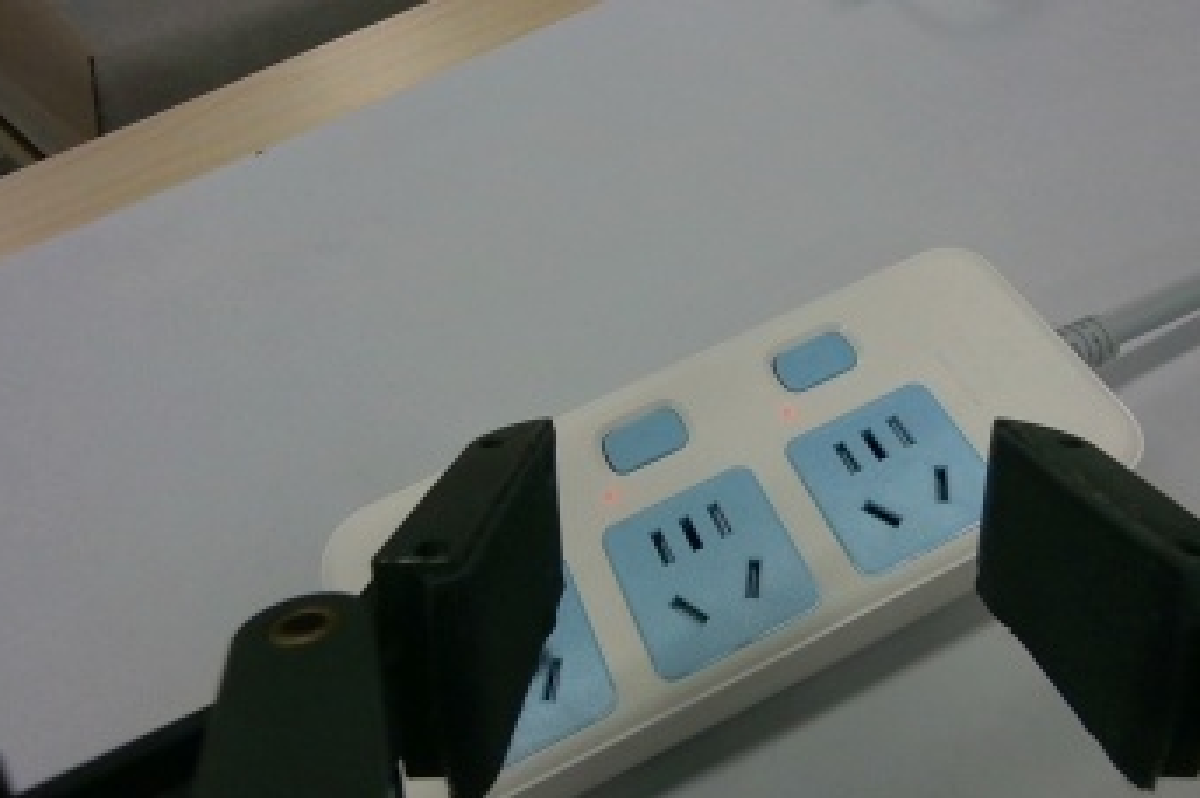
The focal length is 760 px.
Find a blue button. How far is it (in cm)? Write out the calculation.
Position in the image: (652, 435)
Edge pixels: (606, 459), (681, 421)
Size in the image = √((681 − 606)² + (459 − 421)²) = 84 px
Actual size ≈ 1.8 cm
Distance from the camera = focal length × actual size ÷ size in the image = 760 × 1.8 ÷ 84 = 16.3 cm
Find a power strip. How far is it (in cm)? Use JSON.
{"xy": [774, 470], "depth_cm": 15.9}
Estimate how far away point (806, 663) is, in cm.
15.1
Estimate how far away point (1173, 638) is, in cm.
6.9
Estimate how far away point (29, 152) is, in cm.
119.6
